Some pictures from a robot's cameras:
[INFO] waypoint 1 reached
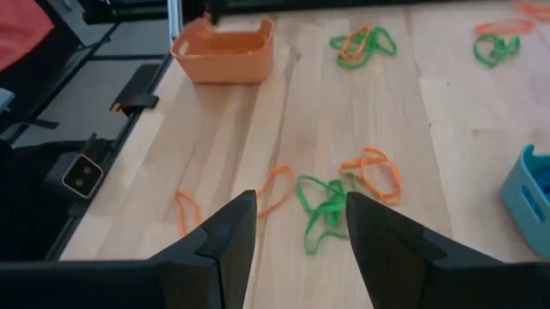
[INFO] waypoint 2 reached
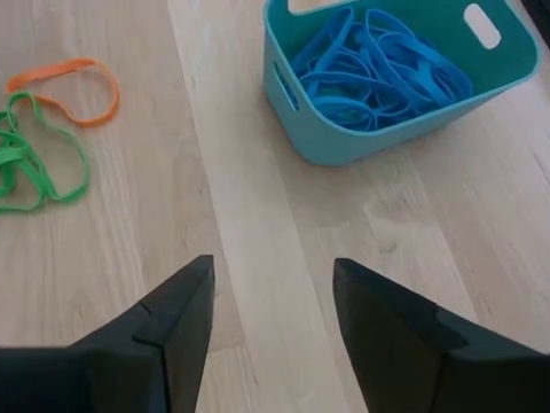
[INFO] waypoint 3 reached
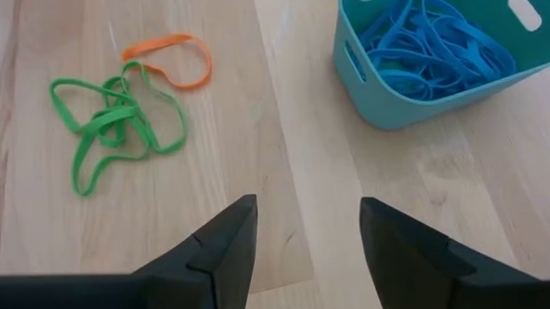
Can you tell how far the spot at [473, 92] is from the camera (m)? The z-distance from the camera to the spot at [473, 92] is 0.188 m.
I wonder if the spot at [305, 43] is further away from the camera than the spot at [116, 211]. yes
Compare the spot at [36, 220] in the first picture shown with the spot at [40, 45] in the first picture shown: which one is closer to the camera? When the spot at [36, 220] in the first picture shown and the spot at [40, 45] in the first picture shown are compared by distance to the camera, the closer is the spot at [36, 220] in the first picture shown.
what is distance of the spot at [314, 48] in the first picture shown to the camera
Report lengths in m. The spot at [314, 48] in the first picture shown appears at a camera distance of 0.479 m.
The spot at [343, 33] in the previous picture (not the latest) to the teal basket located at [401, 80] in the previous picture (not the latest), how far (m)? The spot at [343, 33] in the previous picture (not the latest) and the teal basket located at [401, 80] in the previous picture (not the latest) sit about 0.048 m from each other.
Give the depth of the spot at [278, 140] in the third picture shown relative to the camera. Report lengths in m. The camera's distance to the spot at [278, 140] in the third picture shown comes out to 0.233 m.
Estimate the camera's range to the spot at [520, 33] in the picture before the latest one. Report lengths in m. The spot at [520, 33] in the picture before the latest one lies at roughly 0.238 m from the camera.
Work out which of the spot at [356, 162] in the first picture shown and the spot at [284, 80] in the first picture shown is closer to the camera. Of the spot at [356, 162] in the first picture shown and the spot at [284, 80] in the first picture shown, the camera is closer to the spot at [356, 162] in the first picture shown.
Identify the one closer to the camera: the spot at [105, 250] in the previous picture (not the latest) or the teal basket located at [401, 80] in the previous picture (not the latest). For the spot at [105, 250] in the previous picture (not the latest) versus the teal basket located at [401, 80] in the previous picture (not the latest), closer to the camera is the spot at [105, 250] in the previous picture (not the latest).
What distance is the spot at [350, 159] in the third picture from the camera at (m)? The distance between the lens and the spot at [350, 159] in the third picture is 0.232 m.
